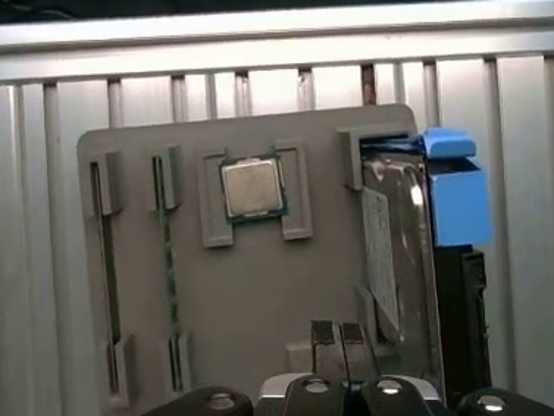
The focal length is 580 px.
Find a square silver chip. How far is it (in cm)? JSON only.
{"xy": [253, 187], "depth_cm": 34.4}
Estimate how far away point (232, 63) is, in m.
0.366
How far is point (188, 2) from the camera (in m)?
1.190
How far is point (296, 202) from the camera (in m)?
0.349
